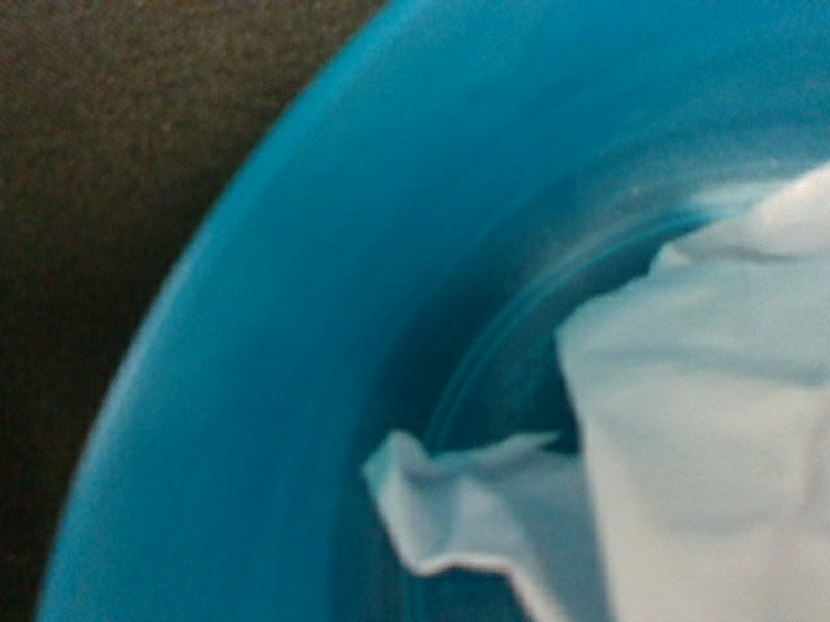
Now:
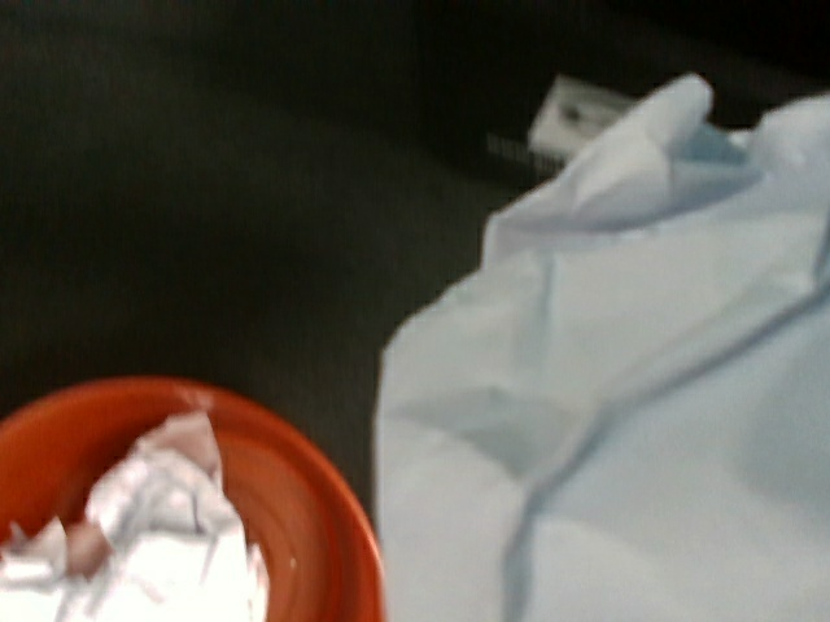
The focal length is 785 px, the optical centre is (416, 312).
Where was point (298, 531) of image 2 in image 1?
out of view
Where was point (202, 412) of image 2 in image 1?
out of view
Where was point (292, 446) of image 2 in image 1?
out of view
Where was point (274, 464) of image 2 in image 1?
out of view
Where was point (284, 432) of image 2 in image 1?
out of view
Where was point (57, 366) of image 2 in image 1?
out of view
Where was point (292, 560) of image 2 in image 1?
out of view
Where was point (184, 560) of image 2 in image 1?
out of view
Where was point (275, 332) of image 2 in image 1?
out of view
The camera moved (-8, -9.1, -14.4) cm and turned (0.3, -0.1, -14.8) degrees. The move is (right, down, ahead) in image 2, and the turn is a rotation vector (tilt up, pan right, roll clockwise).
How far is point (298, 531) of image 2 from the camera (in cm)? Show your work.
Same point in image 1: out of view, so can't triangulate
Depth by eye ≈ 23.5 cm
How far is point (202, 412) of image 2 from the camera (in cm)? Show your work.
Same point in image 1: out of view, so can't triangulate
Depth by eye ≈ 22.0 cm
